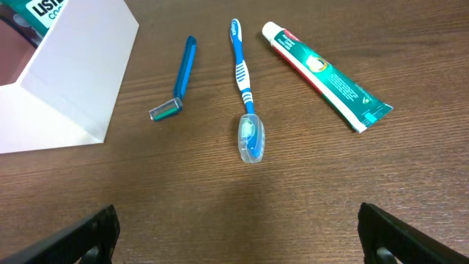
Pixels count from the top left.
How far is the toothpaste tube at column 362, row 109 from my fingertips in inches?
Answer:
6.0 inches
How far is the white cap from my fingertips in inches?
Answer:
8.2 inches
